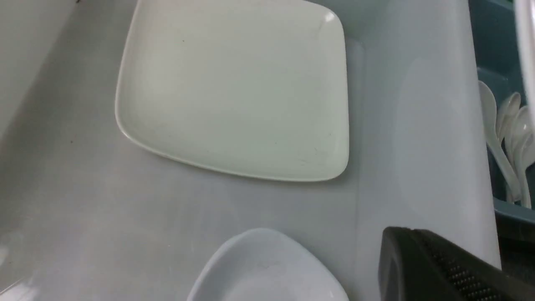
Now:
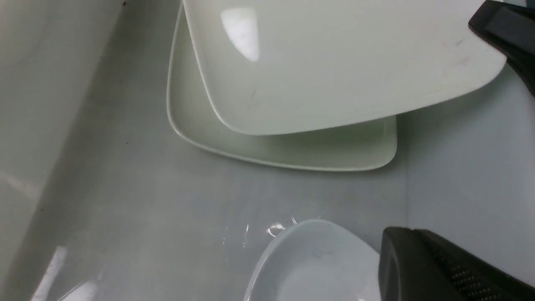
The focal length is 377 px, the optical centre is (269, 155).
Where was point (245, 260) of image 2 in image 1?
[189, 268]
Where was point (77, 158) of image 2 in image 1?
[14, 156]
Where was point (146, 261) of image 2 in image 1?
[82, 267]
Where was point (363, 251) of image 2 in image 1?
[311, 263]
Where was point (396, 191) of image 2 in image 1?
[345, 203]
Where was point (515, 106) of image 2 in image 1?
[456, 126]
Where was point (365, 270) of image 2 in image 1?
[310, 281]
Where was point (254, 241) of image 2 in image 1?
[200, 249]
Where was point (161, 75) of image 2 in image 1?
[113, 74]
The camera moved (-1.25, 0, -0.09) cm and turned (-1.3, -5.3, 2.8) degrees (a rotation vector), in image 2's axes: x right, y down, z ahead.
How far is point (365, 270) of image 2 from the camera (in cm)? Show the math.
Match in image 1: (310, 281)
Lens distortion: small
With the camera's turn undone = (310, 281) rotated by (1.3, 5.3, -2.8) degrees = (351, 270)
Shift in x = 351 − 365 = -14 px
Pixels from centre = 351 − 269 = 82 px
Depth = (focal length × move right − pixels from centre × move ahead) / shift = (377 × (-1.25) − 82 × (-0.09)) / (-14) = (-471.25 − (-7.38)) / (-14) = -463.87 / (-14) = 33.1 cm
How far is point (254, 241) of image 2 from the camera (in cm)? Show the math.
Match in image 1: (200, 249)
Lens distortion: small
With the camera's turn undone = (200, 249) rotated by (1.3, 5.3, -2.8) degrees = (240, 241)
Shift in x = 240 − 254 = -14 px
Pixels from centre = 240 − 269 = -29 px
Depth = (focal length × move right − pixels from centre × move ahead) / shift = (377 × (-1.25) − (-29) × (-0.09)) / (-14) = (-471.25 − 2.61) / (-14) = -473.86 / (-14) = 33.8 cm
